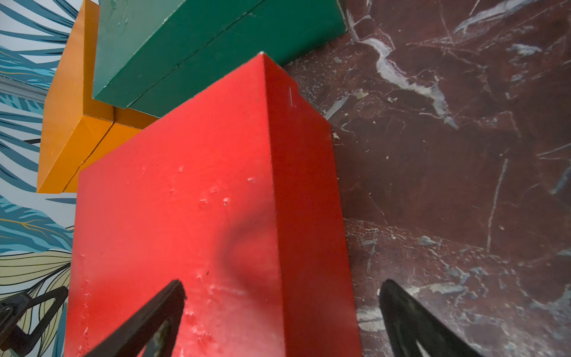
How far apart sideways are the gripper tips and the dark green shoebox near column 171, row 45, and in what direction?
A. 116 mm left
B. 116 mm right
Answer:
A.
How far apart sideways are the gripper tips and the orange shoebox near column 86, row 127, and in what direction?
A. 329 mm right
B. 329 mm left
Answer:
B.
As viewed from the wrist camera, by how much is the orange shoebox near column 86, row 127 above or below the gripper's line?
Answer:
6 mm up.
From where this photo was taken, how far away is the dark green shoebox near column 171, row 45?
A. 107 mm
B. 210 mm
Answer:
B.
Robot, how far up or down in your own frame do you need to shift to line up with the dark green shoebox near column 171, row 45?
A. 108 mm down
B. 108 mm up
Answer:
B.
